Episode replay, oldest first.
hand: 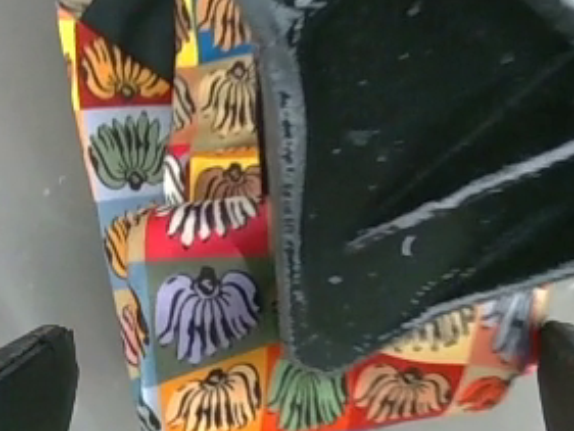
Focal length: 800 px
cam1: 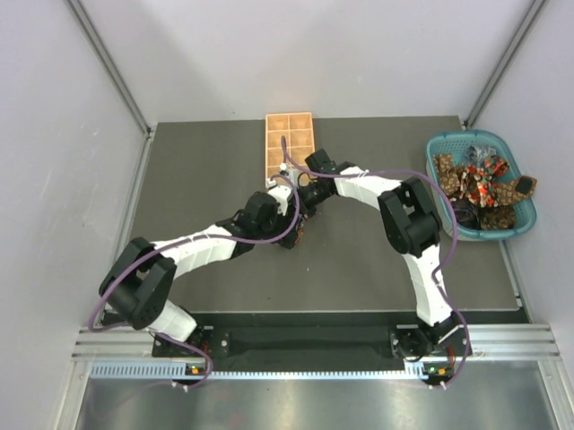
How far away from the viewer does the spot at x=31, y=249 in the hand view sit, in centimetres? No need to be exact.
19 cm
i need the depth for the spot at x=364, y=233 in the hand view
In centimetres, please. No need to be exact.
11 cm
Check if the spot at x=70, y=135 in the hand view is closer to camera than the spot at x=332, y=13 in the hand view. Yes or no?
no
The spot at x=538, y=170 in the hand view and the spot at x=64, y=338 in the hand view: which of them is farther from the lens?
the spot at x=64, y=338 in the hand view
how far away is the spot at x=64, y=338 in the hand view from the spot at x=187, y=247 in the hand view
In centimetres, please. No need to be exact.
3 cm
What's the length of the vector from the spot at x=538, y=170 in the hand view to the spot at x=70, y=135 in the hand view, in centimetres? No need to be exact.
12 cm
